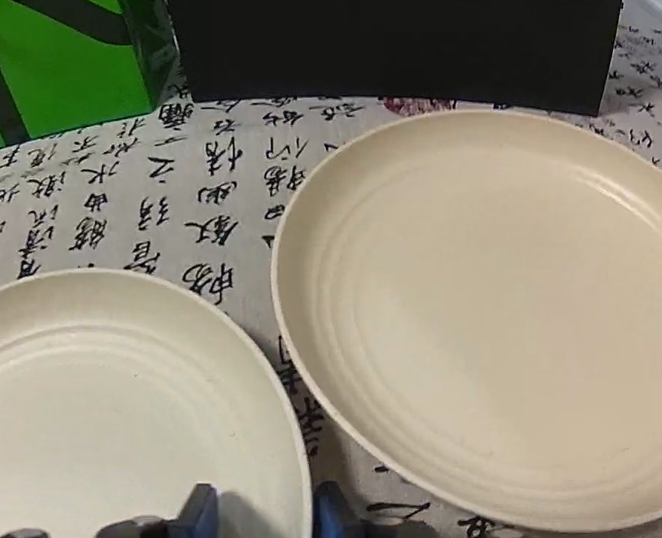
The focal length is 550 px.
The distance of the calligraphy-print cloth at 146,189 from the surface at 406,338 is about 163 mm.
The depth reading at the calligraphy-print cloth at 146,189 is 285 mm.
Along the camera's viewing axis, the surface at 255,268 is 240 mm out.
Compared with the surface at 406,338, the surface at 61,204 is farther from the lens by 72 mm.
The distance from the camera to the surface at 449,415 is 188 mm.
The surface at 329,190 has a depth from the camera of 238 mm.
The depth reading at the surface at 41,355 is 190 mm.
